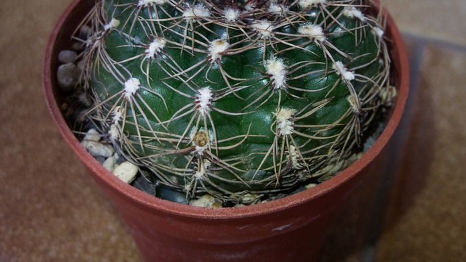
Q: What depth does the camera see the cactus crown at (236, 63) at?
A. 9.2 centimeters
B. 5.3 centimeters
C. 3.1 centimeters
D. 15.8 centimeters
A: D.
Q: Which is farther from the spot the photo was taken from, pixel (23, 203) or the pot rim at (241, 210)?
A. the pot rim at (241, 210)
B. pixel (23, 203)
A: B.
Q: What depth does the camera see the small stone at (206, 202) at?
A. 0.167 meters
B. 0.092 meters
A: A.
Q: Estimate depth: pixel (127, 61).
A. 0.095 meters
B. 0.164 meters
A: B.
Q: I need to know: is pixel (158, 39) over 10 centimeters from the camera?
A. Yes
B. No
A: A.
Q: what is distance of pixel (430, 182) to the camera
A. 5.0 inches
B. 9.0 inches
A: B.
